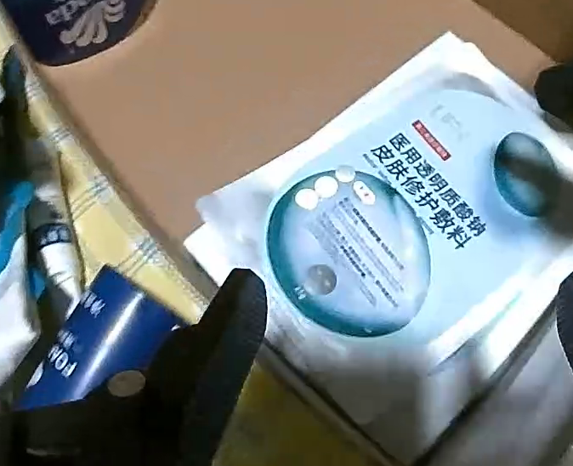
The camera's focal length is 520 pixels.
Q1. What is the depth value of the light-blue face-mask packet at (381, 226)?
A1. 8.7 inches.

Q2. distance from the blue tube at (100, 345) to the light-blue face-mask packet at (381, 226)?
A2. 5.0 inches.

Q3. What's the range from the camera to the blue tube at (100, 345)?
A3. 7.7 inches.

